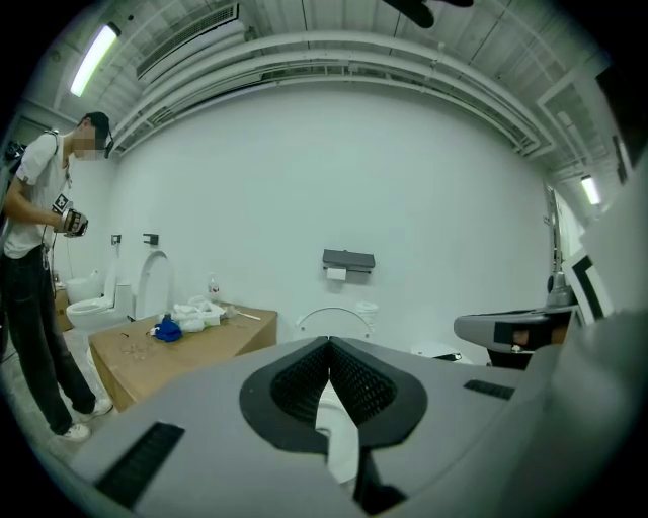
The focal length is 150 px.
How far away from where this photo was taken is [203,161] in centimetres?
93.4

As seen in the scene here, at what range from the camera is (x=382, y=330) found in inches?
35.38

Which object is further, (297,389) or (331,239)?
(331,239)

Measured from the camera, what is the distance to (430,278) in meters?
0.87

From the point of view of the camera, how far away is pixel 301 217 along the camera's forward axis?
2.956ft

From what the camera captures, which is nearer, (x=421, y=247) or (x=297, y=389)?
(x=297, y=389)

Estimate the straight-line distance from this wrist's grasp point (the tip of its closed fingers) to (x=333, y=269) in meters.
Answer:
0.73

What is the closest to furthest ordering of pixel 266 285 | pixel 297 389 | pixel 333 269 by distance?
pixel 297 389 < pixel 333 269 < pixel 266 285

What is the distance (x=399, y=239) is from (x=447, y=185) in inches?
22.41

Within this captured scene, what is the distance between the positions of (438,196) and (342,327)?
1.02 meters

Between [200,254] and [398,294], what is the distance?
140.4 cm

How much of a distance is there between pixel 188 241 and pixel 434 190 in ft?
6.04

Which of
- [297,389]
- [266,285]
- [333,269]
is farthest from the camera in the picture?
[266,285]

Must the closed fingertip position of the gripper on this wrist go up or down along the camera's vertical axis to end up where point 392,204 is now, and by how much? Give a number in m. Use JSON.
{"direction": "up", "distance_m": 0.399}

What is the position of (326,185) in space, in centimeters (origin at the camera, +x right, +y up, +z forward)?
(0.2, 46.4, 88.7)

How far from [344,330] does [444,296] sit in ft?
2.54

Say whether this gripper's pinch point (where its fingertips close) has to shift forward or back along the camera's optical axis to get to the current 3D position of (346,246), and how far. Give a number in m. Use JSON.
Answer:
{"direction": "forward", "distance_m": 0.784}

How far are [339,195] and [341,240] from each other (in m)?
0.28

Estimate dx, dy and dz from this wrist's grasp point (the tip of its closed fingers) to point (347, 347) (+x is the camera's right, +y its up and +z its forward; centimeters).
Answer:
(0.6, -0.2, -2.0)

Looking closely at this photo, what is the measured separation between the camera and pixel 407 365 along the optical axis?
0.06m

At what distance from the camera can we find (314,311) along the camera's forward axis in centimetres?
62.9

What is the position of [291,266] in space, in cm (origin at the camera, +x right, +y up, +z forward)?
(-21.3, -3.6, 91.5)

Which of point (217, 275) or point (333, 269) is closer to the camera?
point (333, 269)

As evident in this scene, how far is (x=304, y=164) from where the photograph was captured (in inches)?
35.02

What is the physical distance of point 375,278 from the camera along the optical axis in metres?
0.89

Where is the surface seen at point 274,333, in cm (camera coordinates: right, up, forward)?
(-32.6, -46.4, 89.4)

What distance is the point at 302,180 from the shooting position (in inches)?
35.17
